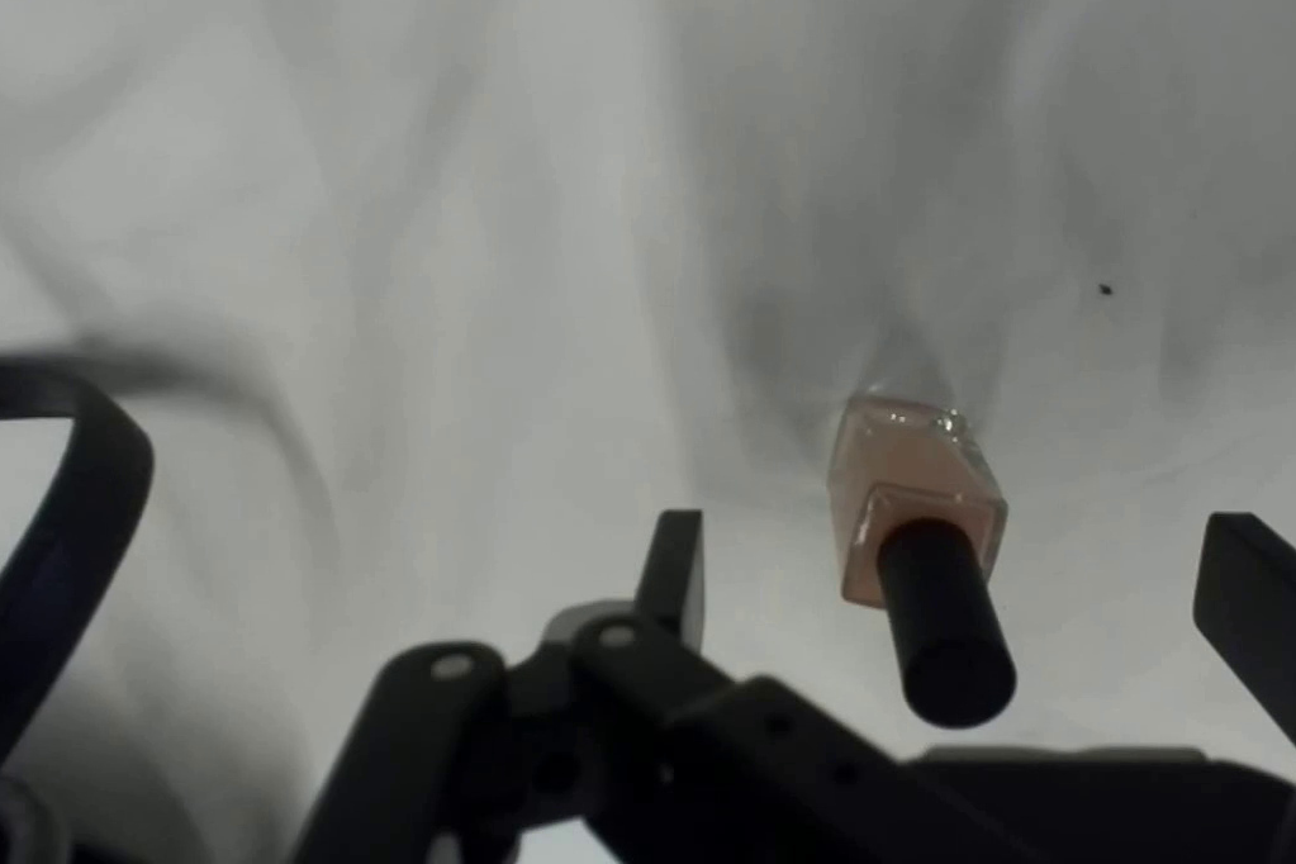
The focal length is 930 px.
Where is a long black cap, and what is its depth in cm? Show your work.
Position in the image: (948, 631)
Endpoints: (892, 635), (994, 613)
Size in the image = √((994 - 892)² + (635 - 613)²) = 104 px
Real size ≈ 1.6 cm
Depth = focal length × real size / size in the image = 930 × 1.6 / 104 = 14.3 cm
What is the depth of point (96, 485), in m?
0.16
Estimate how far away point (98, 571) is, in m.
0.16
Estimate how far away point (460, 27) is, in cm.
17.6
